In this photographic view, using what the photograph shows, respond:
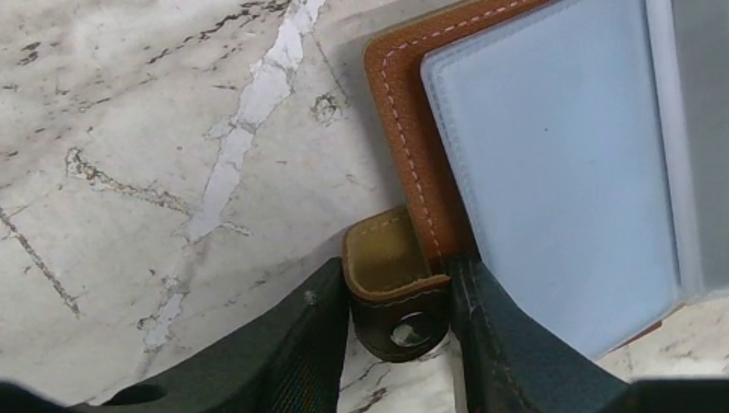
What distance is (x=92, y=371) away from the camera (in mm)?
149

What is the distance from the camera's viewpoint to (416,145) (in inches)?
5.29

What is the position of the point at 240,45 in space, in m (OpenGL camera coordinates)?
(-0.024, 0.031, -0.130)

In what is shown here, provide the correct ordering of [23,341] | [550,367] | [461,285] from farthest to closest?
[23,341] → [461,285] → [550,367]

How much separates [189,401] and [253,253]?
76 mm

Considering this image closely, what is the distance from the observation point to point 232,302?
0.150 metres

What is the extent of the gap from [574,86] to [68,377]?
0.126 m

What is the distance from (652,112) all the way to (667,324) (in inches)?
2.85

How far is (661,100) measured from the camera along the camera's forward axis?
0.478ft

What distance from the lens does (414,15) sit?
0.444 ft

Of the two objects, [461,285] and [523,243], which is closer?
[461,285]

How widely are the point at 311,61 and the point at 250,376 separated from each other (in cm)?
7.2

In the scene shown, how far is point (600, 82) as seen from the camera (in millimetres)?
139

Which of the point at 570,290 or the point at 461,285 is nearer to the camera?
the point at 461,285

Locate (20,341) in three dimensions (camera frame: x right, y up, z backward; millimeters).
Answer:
(-71, -28, -143)

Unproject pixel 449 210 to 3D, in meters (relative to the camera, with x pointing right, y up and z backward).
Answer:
(0.019, -0.001, -0.140)

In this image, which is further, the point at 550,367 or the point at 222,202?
the point at 222,202

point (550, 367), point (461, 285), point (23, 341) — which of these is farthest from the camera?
point (23, 341)

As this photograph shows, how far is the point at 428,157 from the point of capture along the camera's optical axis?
136 millimetres

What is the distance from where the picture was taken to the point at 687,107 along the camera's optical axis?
0.479 ft

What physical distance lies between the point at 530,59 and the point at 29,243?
107mm

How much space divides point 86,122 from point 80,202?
0.054ft

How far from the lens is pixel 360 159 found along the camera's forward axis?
0.474 feet
